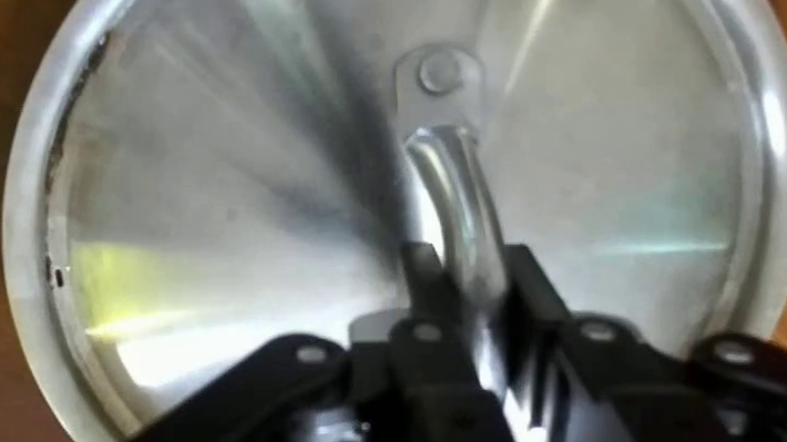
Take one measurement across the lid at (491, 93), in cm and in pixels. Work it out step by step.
Actual size ≈ 17.1 cm
Edge pixels: (8, 179), (784, 41)
Size in pixels = √((784 − 8)² + (179 − 41)²) = 788 px
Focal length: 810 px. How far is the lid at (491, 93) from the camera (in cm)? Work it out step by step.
Distance = focal length × actual size ÷ size in pixels = 810 × 17.1 ÷ 788 = 17.6 cm
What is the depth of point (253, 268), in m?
0.19
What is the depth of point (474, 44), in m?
0.18
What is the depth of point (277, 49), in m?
0.17
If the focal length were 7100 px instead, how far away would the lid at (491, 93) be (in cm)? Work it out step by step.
Distance = focal length × actual size ÷ size in pixels = 7100 × 17.1 ÷ 788 = 154.1 cm
